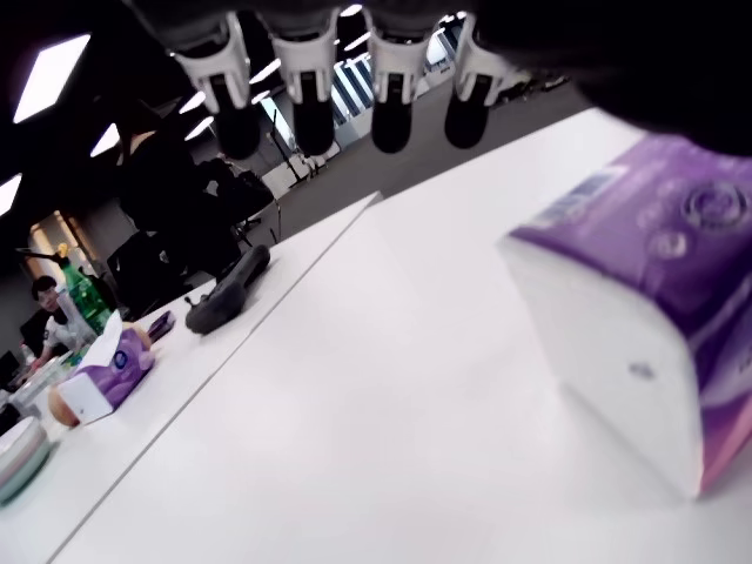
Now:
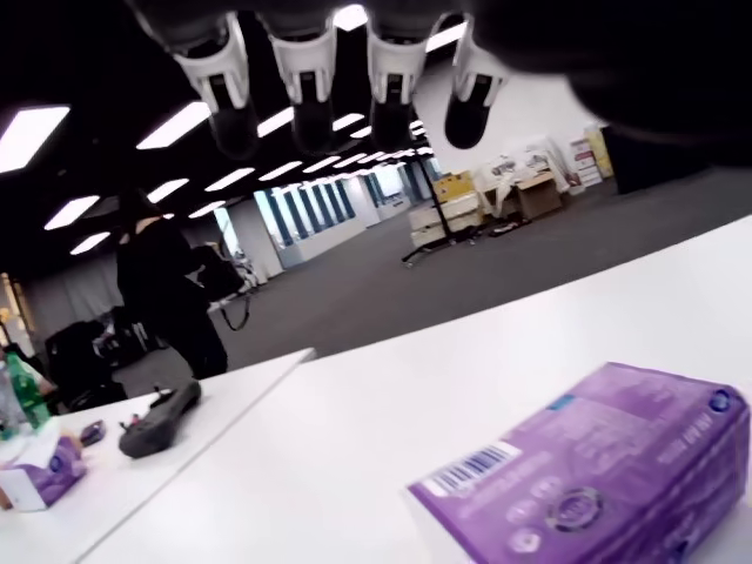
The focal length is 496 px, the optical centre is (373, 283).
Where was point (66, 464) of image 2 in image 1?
[132, 358]
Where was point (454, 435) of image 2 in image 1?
hidden
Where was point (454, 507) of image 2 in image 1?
[568, 230]
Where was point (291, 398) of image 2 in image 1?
[363, 237]
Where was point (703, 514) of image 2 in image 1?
out of view
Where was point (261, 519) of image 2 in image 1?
[341, 351]
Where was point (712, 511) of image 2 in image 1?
out of view
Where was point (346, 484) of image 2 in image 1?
[430, 296]
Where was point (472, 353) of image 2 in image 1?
[545, 161]
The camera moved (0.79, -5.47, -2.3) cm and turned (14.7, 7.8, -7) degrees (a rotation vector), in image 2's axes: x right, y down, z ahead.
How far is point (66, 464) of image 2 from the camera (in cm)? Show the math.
Same point in image 1: (132, 358)
Lens distortion: too large to triangulate
Depth ≈ 52.9 cm
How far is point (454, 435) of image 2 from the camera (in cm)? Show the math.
Same point in image 1: hidden, so can't triangulate
Depth ≈ 35.3 cm
